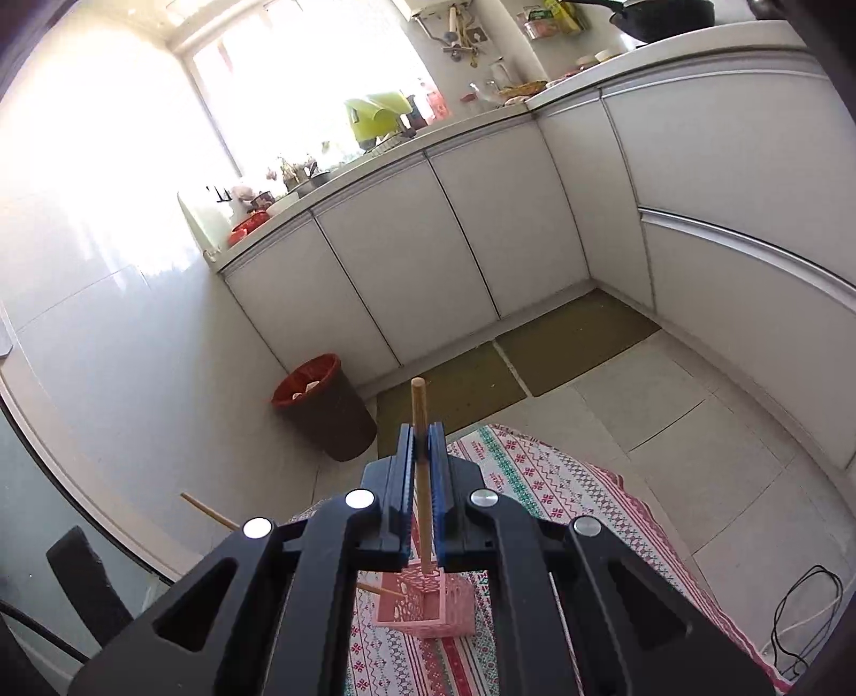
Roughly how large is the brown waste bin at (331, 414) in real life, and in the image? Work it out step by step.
Real span ≈ 36.1 cm
Edge pixels: (298, 367), (349, 459)
Span in the image = √((349 - 298)² + (459 - 367)²) = 105 px
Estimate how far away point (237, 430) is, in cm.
77.7
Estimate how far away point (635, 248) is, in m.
0.747
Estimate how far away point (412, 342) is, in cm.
118.2
